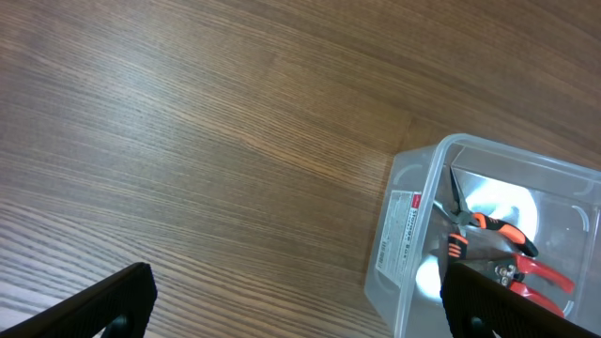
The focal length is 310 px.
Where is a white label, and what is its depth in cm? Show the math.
Position in the image: (404, 205)
Edges: (388, 277), (407, 191)
Apparent span = √((407 - 388)² + (277 - 191)²) = 88 px
Actual span ≈ 7.8 cm
Depth = focal length × actual span / apparent span = 310 × 7.8 / 88 = 27.5 cm
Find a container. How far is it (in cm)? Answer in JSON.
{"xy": [532, 191], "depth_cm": 36.6}
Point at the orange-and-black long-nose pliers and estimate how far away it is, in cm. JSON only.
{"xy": [462, 217], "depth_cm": 33.4}
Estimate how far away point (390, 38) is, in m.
0.335
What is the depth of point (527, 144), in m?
0.366
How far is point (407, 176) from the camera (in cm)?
28.3
